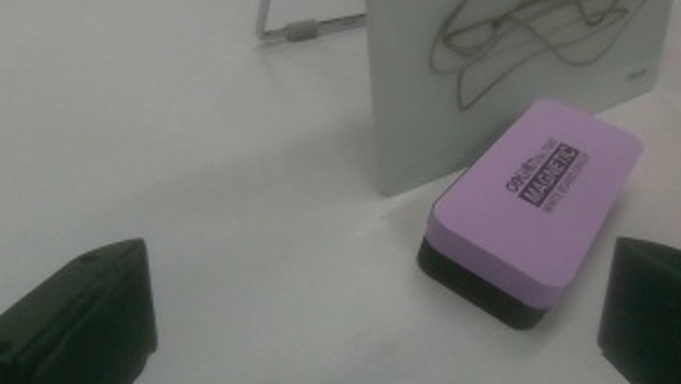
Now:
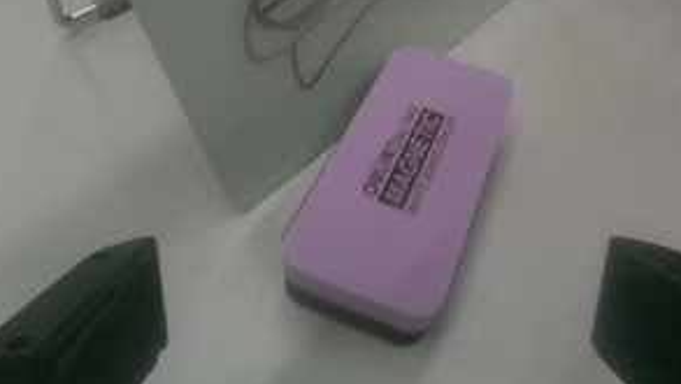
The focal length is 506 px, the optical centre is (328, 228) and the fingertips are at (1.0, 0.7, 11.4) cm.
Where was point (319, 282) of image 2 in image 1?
[461, 243]
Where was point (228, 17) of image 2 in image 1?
[424, 30]
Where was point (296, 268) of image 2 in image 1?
[443, 226]
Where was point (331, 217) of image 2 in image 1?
[476, 198]
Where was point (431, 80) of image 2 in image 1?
[569, 124]
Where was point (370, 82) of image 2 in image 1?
[514, 119]
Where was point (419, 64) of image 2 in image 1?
[560, 111]
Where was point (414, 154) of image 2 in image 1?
[551, 172]
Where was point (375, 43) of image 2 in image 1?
[522, 92]
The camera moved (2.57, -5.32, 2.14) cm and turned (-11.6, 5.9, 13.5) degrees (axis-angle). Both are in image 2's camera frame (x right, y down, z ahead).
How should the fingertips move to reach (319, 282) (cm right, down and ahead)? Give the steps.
Same point in image 1: (461, 243)
Lens distortion: small
Corrected for the turn = (461, 243) rotated by (11.6, -5.9, -13.5) degrees = (397, 116)
Shift in y = 116 - 282 = -166 px
Pixels from centre = 116 - 228 = -112 px
Depth = (focal length × move down - pixels from centre × move ahead) / shift = (506 × (-5.32) - (-112) × 2.14) / (-166) = (-2691.92 - (-239.68)) / (-166) = -2452.24 / (-166) = 14.8 cm
Right of the camera = (x - centre x) × depth / focal length = (319 - 328) × 14.8 / 506 = -0.3 cm
Down from the camera = (y - centre y) × depth / focal length = (282 - 228) × 14.8 / 506 = 1.6 cm
Offset = (right, down, depth) - fingertips = (-0.3, 1.6, 14.8) - (1.0, 0.7, 11.4) = (-1.3, 0.9, 3.4) cm
Would the fingertips close on that exact spot? no
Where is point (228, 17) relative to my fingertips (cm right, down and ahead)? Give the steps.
Same point in image 1: (424, 30)
Lens distortion: small
Corrected for the turn = (424, 30) rotated by (11.6, -5.9, -13.5) degrees = (312, -110)
Shift in y = -110 - 17 = -127 px
Pixels from centre = -110 - 228 = -338 px
Depth = (focal length × move down - pixels from centre × move ahead) / shift = (506 × (-5.32) - (-338) × 2.14) / (-127) = (-2691.92 - (-723.32)) / (-127) = -1968.6 / (-127) = 15.5 cm
Right of the camera = (x - centre x) × depth / focal length = (228 - 328) × 15.5 / 506 = -3.1 cm
Down from the camera = (y - centre y) × depth / focal length = (17 - 228) × 15.5 / 506 = -6.5 cm
Offset = (right, down, depth) - fingertips = (-3.1, -6.5, 15.5) - (1.0, 0.7, 11.4) = (-4.1, -7.2, 4.1) cm
Would the fingertips close on that exact spot? no
